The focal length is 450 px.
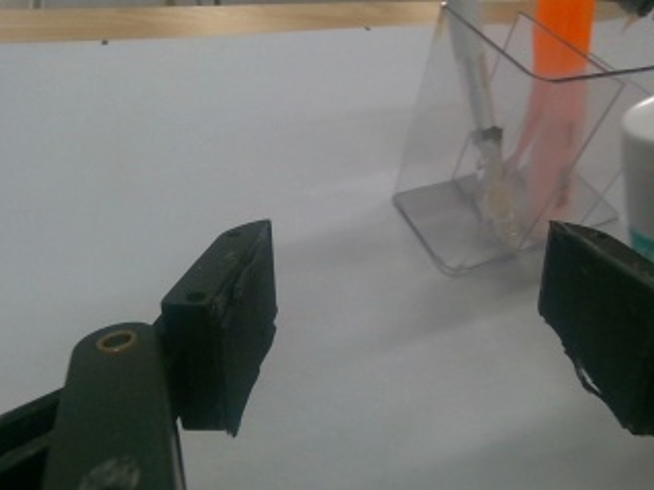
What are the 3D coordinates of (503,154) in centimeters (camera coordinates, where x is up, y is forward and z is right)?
(3.8, 18.2, 7.5)

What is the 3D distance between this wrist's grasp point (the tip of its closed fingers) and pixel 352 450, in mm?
82

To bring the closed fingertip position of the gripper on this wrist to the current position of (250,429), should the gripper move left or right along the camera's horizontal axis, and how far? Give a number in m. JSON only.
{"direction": "left", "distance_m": 0.046}

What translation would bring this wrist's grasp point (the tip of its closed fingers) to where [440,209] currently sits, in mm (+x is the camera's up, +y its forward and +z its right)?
(21, 126, 42)

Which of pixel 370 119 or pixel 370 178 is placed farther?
pixel 370 119

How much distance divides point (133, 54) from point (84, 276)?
19.1 cm

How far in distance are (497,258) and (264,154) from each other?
140 millimetres

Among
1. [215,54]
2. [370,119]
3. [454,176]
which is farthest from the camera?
[215,54]

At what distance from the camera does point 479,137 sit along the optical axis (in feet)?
0.603

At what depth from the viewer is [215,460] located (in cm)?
14.9

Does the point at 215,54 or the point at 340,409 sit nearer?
the point at 340,409

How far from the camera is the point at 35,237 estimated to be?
0.670ft

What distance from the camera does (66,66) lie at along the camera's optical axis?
296mm

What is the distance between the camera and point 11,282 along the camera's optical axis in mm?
188

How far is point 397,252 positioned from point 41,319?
15.1 centimetres

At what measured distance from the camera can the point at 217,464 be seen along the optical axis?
5.85 inches

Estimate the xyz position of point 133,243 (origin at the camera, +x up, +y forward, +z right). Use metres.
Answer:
(0.000, 0.207, -0.086)

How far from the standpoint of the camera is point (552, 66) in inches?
6.92

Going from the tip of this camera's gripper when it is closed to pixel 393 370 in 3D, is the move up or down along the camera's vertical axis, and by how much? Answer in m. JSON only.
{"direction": "down", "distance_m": 0.048}

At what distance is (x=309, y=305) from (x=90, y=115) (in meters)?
0.178

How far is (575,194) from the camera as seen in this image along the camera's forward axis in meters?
0.189

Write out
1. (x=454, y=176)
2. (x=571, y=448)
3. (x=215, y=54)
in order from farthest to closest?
(x=215, y=54) → (x=454, y=176) → (x=571, y=448)

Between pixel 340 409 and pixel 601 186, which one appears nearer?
pixel 340 409

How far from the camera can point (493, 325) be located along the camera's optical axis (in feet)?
0.630

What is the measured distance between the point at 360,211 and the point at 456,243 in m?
0.052

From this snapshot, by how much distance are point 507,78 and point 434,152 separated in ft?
0.188

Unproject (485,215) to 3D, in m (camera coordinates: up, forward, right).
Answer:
(0.014, 0.205, 0.075)
